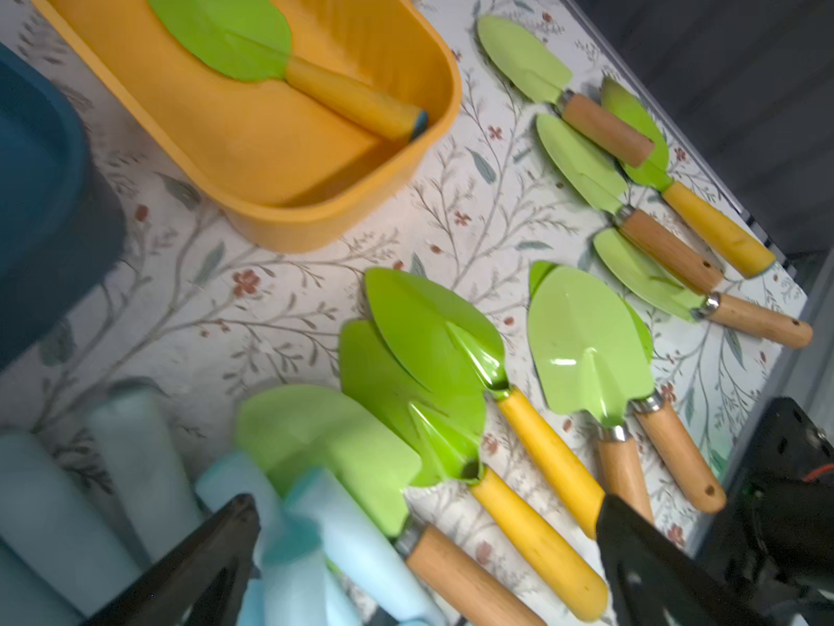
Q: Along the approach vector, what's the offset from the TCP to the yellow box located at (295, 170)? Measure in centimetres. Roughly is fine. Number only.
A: 19
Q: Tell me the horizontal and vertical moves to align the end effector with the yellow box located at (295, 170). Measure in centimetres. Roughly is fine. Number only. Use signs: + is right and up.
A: (-9, 6)
